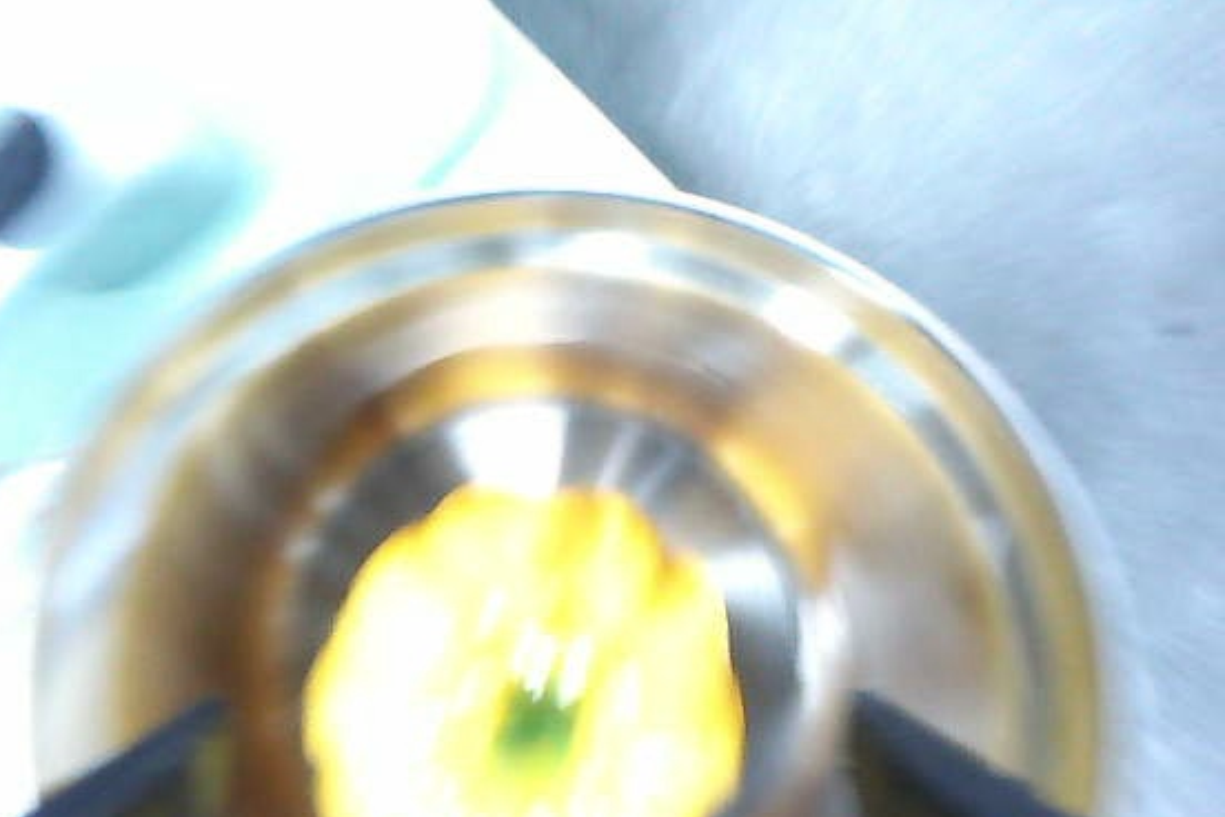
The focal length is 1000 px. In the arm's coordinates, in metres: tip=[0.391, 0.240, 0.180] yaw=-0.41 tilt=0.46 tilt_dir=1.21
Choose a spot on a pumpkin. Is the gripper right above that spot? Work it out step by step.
Pumpkin: pixel (518, 718)
Going straight down, the gripper lands at: (543, 690)
Gap right in the picture ≈ -0.003 m
Gap up in the picture ≈ -0.005 m
Picture right, in the arm's axes = (cos(yaw), sin(yaw)) = (cos(-0.41), sin(-0.41)) = (0.917, -0.399)
Picture up, in the arm's axes = (-sin(yaw), cos(yaw)) = (0.399, 0.917)
Move = gap right * picture right + gap up * picture up = -0.003 * (0.917, -0.399) + (-0.005) * (0.399, 0.917) = (-0.005, -0.003) m
Goal = tip + move = (0.391, 0.240) + (-0.005, -0.003) = (0.386, 0.237) m
Distance to move = sqrt((-0.005)^2 + (-0.003)^2) = 0.006 m
Lined up (within 0.02 m)? 0.006 < 0.02, so yes
